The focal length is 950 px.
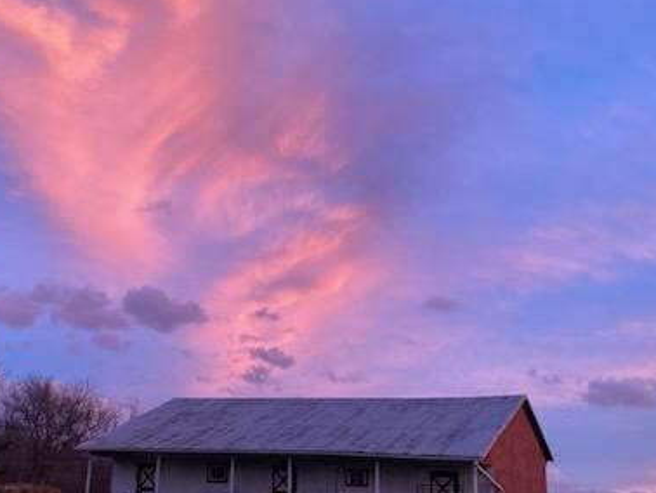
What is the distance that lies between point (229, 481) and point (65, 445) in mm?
43266

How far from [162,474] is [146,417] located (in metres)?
4.83

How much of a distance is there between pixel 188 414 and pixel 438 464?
13.4 metres

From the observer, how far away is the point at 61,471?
223 ft

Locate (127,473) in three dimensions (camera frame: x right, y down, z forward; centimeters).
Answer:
(-861, 974, 4044)

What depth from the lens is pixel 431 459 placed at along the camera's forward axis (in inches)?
1347

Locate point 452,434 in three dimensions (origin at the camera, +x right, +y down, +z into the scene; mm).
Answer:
(4604, 7042, 36096)

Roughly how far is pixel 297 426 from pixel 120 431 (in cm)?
815

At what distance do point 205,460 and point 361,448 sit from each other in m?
7.26

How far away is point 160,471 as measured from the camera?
39.5 meters

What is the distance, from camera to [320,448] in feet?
119

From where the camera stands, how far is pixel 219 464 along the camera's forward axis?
38757 mm

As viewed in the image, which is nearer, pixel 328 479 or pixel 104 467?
pixel 328 479

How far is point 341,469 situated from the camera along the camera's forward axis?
3694 centimetres

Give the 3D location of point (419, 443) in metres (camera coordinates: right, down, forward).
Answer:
(3.32, 7.25, 35.43)

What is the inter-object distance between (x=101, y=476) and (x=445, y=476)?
104 ft

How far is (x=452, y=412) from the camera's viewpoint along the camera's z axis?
39.6m

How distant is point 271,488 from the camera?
124ft

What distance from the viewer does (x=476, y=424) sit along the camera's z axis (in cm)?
3705
